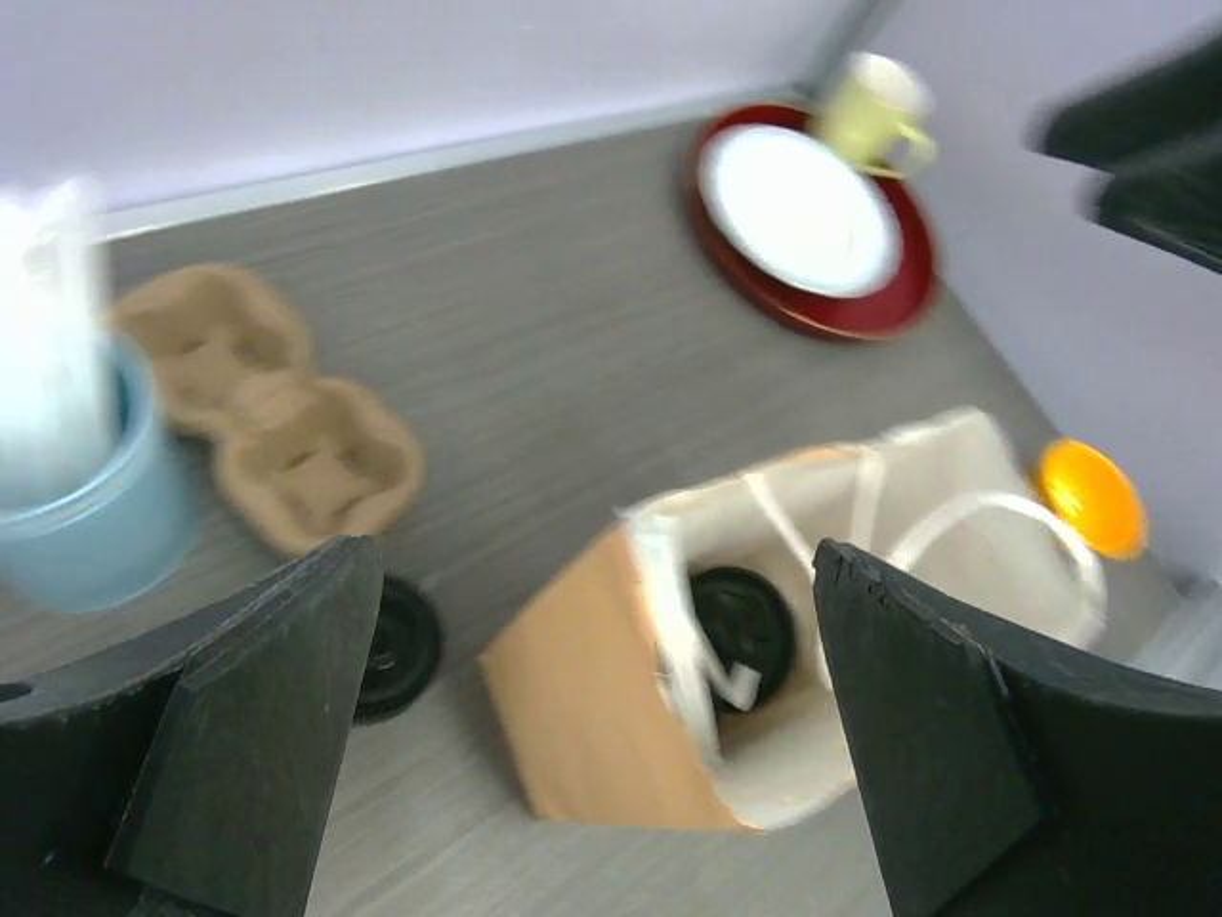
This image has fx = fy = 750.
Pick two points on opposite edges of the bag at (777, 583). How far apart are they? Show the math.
Real size: about 12.1 cm
Opposite edges: (738, 475), (851, 785)
Size in the image = sqrt((851 - 738)^2 + (785 - 475)^2) = 330 px
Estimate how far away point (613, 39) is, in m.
0.692
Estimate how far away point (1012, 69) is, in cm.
75.9
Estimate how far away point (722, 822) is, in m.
0.254
